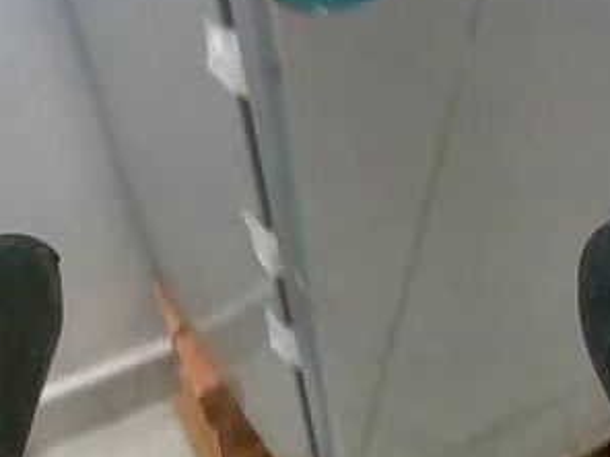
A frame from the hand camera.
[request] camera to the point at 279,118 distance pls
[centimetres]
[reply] 38.9 cm
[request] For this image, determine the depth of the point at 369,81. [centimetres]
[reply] 39.9 cm
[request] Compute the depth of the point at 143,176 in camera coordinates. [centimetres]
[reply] 80.2 cm
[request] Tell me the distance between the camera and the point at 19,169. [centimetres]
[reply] 86.9 cm
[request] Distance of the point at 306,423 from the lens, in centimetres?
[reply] 57.3 cm
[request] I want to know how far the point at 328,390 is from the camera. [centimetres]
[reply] 50.7 cm
